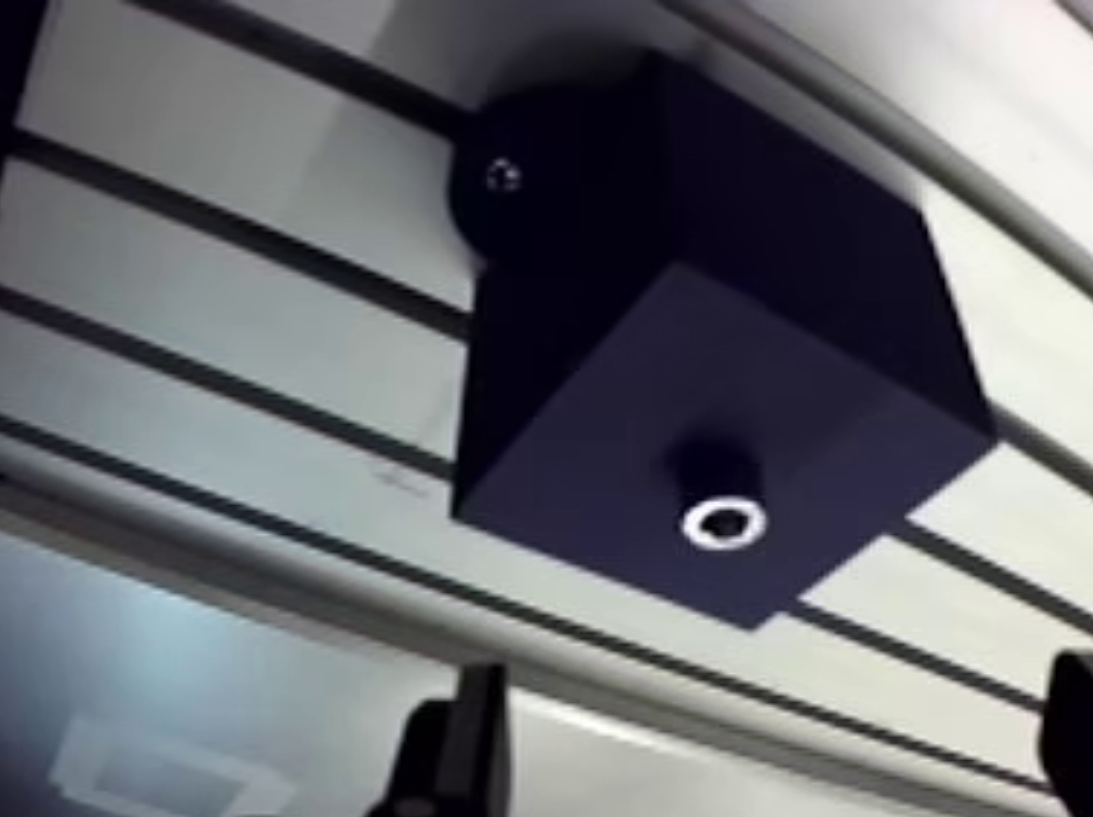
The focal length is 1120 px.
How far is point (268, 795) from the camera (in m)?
0.455
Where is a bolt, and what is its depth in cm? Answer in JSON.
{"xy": [726, 522], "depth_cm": 20.3}
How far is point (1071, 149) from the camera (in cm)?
21.7
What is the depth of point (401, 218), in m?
0.240
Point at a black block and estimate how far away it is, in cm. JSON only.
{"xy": [697, 317], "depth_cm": 17.2}
